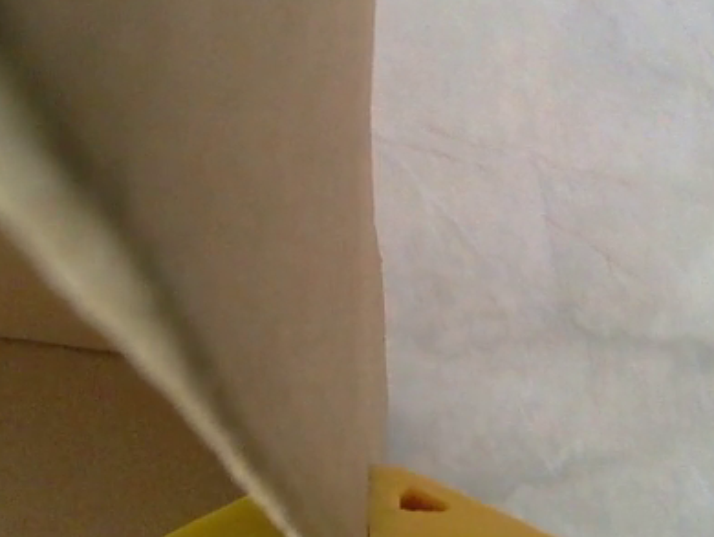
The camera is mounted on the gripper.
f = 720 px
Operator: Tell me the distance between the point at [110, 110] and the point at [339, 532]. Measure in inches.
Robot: 1.8 inches
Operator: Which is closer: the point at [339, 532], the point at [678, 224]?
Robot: the point at [339, 532]
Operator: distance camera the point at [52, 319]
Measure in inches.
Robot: 6.2 inches
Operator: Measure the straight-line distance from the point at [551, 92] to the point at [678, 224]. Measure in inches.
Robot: 1.9 inches
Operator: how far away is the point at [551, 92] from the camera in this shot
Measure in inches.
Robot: 7.5 inches
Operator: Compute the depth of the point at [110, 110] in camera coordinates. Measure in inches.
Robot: 1.5 inches
